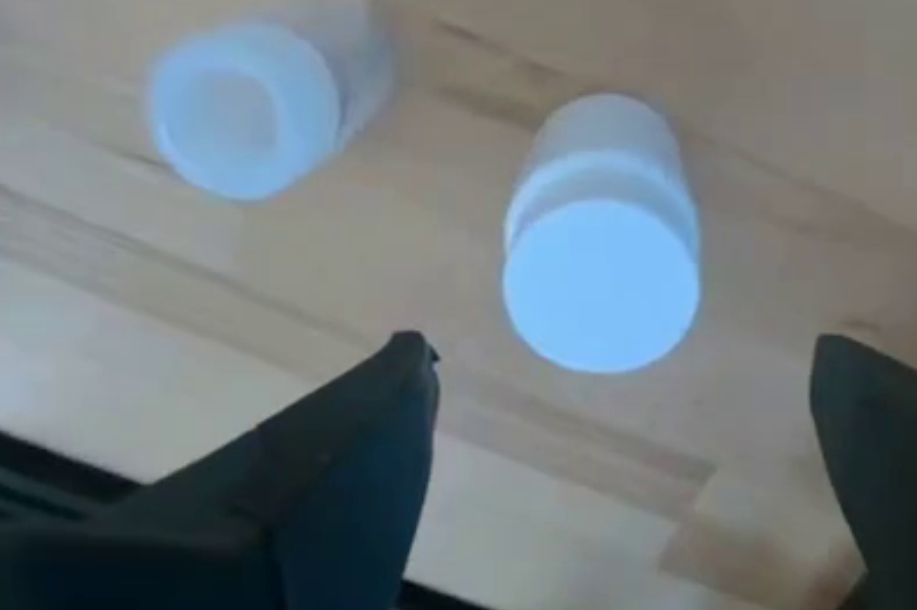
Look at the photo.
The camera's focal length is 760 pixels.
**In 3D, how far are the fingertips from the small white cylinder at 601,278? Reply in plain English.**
I'd put it at 22 mm.

